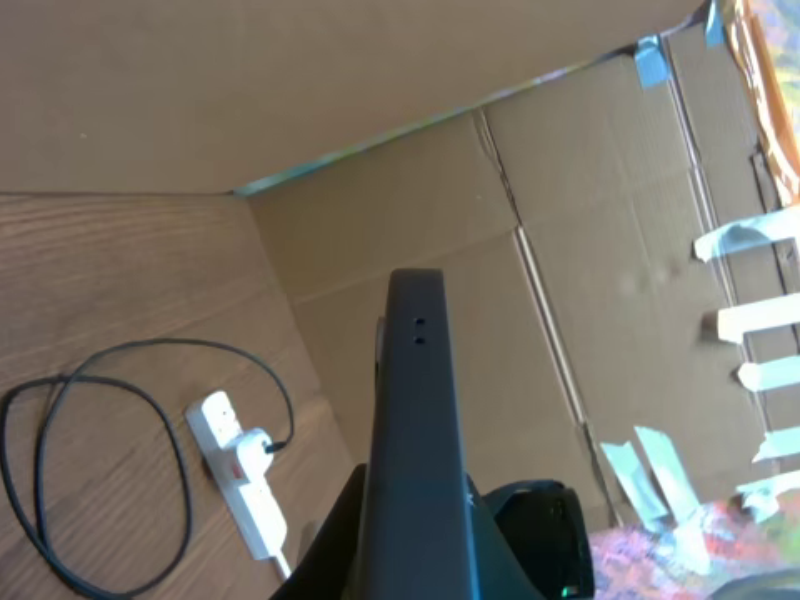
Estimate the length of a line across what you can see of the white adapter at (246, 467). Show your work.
Real span ≈ 20.3 cm
Endpoints: (212, 396), (282, 541)
Span in pixels = sqrt((282 - 212)^2 + (541 - 396)^2) = 161 px
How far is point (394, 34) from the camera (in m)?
0.455
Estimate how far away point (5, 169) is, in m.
0.428
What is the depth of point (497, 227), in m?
0.932
